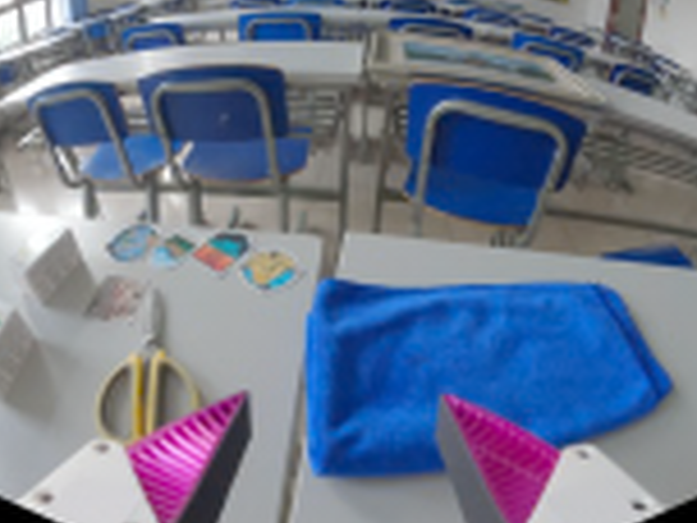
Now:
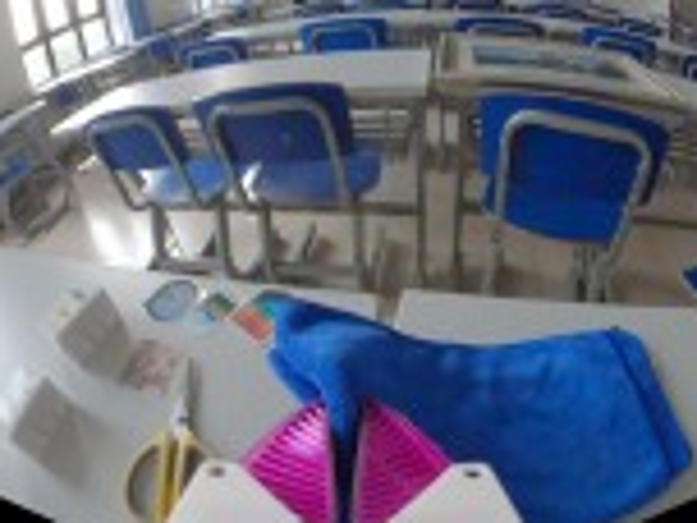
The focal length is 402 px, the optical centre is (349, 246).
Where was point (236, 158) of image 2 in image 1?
[173, 135]
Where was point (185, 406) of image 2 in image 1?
[154, 329]
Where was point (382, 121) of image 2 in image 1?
[309, 113]
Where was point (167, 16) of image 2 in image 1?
[105, 0]
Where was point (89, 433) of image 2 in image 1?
[57, 365]
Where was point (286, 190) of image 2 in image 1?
[217, 170]
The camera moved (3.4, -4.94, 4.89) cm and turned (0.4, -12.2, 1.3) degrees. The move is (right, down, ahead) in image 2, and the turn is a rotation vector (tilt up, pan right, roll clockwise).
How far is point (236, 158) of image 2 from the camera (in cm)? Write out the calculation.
Same point in image 1: (173, 135)
Lens distortion: too large to triangulate
Depth: about 97.3 cm
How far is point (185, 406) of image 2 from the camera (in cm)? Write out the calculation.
Same point in image 1: (154, 329)
Lens distortion: too large to triangulate
Depth: about 27.2 cm
